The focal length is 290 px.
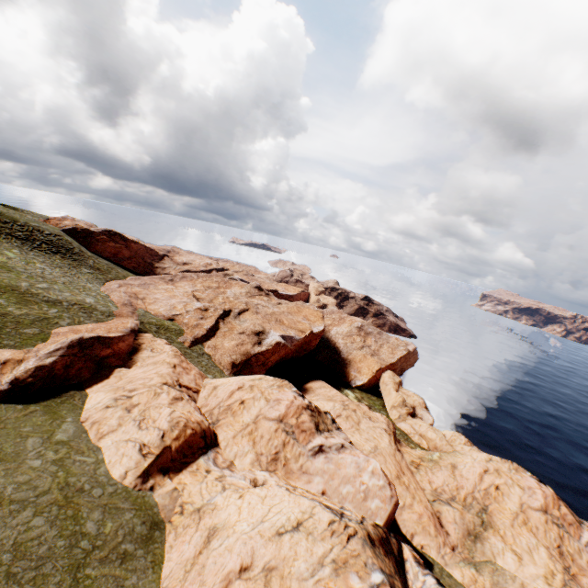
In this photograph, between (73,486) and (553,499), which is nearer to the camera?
(73,486)

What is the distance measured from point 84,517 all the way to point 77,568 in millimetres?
2156

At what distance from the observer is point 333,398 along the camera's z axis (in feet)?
127

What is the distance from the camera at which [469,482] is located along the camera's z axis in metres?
28.6

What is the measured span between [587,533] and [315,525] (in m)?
29.9

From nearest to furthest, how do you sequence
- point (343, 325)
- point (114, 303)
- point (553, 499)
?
point (553, 499) → point (114, 303) → point (343, 325)

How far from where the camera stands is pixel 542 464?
48.0m

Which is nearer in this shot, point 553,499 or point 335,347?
point 553,499

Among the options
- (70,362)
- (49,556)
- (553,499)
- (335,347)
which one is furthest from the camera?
(335,347)

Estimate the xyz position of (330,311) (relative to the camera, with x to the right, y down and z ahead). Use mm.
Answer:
(9852, 4864, 79812)

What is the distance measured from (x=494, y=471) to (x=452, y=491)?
193 inches

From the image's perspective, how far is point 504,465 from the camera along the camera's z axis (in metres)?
30.3

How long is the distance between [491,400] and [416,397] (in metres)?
28.4

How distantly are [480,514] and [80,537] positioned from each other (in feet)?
100

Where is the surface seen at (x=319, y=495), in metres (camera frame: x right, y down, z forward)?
(1.38, 11.03, 16.08)

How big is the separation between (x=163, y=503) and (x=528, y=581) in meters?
27.0

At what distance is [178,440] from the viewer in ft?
61.7

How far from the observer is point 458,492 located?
28.1m

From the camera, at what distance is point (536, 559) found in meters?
23.2

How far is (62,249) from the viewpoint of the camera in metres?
49.6

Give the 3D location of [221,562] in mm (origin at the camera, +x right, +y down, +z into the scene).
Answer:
(-2969, 11062, 12102)

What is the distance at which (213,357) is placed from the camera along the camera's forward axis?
39312mm

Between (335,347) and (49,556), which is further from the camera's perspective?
(335,347)
